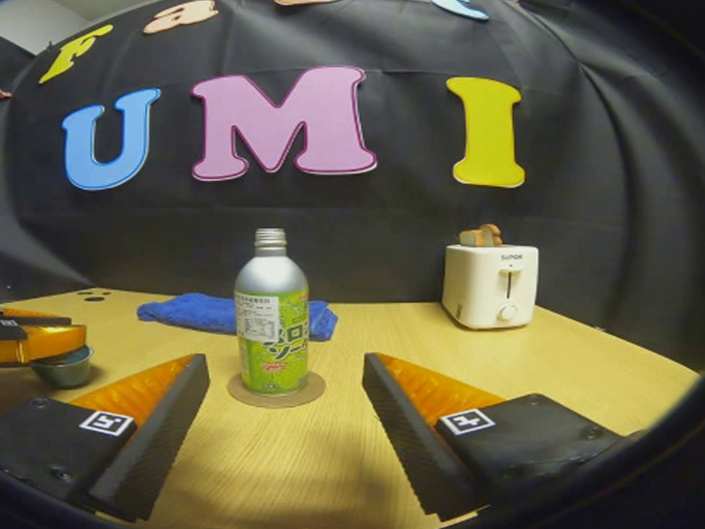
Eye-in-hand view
Could you estimate how far the white toaster near (489, 283) is from the camera? Report lengths in centimeters.
42.8
Please tell me whether the surface at (209, 99) or the round cork coaster near (278, 402) is farther from the camera.
surface at (209, 99)
What's the camera depth reading for the teal teacup near (67, 368)? Report lengths in centimeters.
14.6
what is distance between the white toaster near (489, 283) and the surface at (383, 73)
Report lengths in centimeters.
48.8
